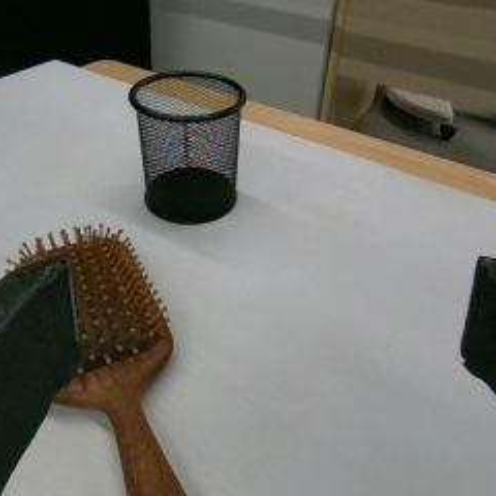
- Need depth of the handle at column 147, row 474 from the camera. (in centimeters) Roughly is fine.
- 21 centimeters
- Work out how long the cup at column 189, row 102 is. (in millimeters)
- 127 millimeters
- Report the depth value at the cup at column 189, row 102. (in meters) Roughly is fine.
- 0.37 meters
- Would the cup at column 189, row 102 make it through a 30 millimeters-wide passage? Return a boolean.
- false
